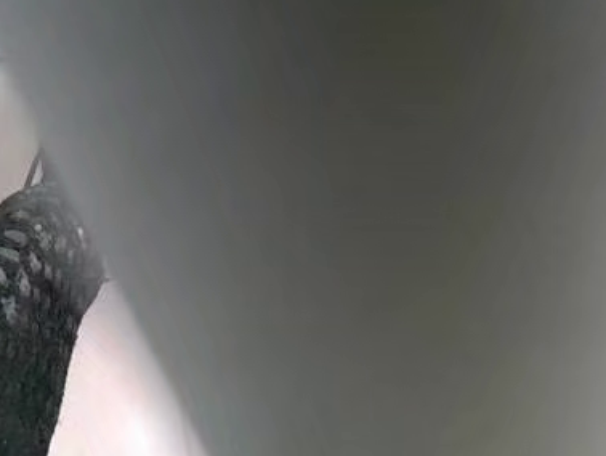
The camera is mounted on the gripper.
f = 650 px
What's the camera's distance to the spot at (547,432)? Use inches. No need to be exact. 2 in
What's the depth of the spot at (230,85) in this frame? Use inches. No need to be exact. 2 in
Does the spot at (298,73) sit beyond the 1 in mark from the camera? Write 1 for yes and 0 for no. 1
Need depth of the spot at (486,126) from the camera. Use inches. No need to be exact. 2 in
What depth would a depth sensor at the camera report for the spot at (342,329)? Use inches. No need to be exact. 2 in
